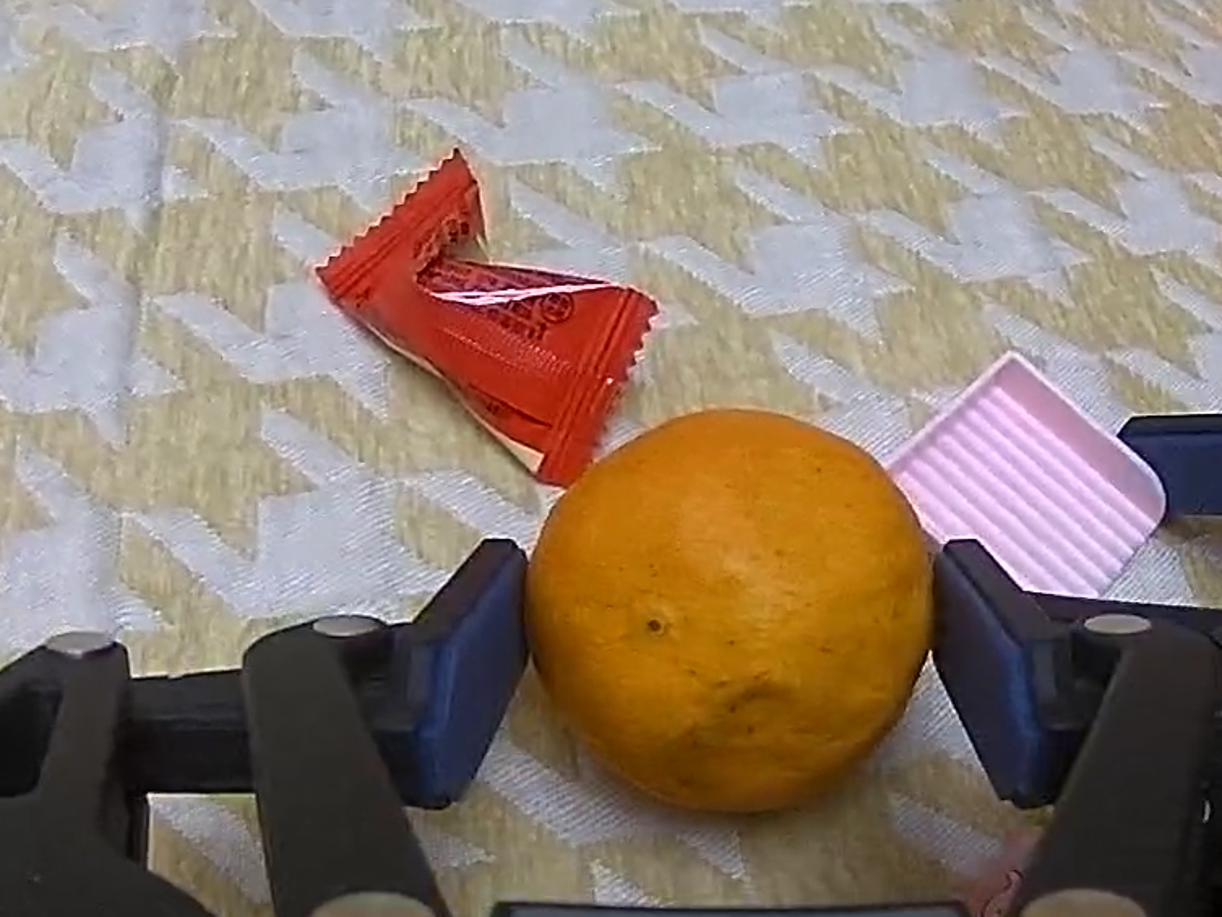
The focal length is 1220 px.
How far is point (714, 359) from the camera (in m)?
0.220
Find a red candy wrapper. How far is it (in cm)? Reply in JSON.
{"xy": [529, 348], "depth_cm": 19.4}
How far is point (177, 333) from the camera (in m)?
0.200
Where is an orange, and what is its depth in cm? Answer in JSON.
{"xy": [727, 598], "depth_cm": 13.1}
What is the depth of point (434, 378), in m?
0.206
